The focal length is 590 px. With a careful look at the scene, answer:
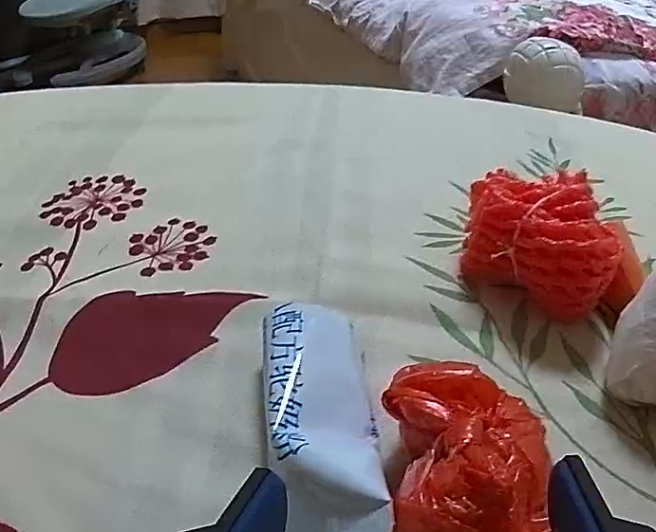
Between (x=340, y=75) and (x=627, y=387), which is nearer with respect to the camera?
(x=627, y=387)

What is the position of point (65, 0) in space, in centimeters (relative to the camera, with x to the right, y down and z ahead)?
(-104.6, -104.4, 194.0)

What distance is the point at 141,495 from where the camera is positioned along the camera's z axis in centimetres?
15.8

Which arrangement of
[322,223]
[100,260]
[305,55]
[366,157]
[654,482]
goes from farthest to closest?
[305,55] → [366,157] → [322,223] → [100,260] → [654,482]

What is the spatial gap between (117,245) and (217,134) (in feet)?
0.391

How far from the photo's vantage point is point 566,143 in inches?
14.76

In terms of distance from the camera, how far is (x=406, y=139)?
1.158 feet

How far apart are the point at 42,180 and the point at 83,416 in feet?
0.582

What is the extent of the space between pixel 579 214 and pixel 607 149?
20.7 centimetres

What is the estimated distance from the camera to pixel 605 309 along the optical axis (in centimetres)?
23.4

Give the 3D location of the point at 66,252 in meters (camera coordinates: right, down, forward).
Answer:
(-0.120, -0.009, 0.250)

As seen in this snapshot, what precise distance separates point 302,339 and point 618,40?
73.4 cm

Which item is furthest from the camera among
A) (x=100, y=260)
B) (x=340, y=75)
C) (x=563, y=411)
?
(x=340, y=75)

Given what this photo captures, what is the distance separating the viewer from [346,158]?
32.7cm

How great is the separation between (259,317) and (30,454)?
0.099 meters

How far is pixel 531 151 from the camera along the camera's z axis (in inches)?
14.08

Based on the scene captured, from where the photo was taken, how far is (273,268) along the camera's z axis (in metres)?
0.244

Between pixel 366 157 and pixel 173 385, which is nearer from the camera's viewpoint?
pixel 173 385

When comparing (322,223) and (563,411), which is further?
(322,223)

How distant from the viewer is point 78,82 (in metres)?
2.022

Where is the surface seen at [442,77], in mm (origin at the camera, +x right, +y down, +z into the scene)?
(132, -229, 667)

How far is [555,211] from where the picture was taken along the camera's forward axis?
21.1 cm

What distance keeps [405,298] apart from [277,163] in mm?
126
